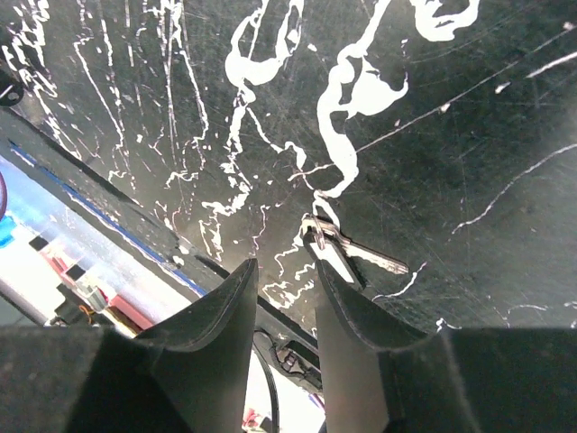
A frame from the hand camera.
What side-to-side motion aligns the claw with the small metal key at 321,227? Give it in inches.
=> 0.7 in to the right
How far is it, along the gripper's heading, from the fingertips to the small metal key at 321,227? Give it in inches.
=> 1.0 in
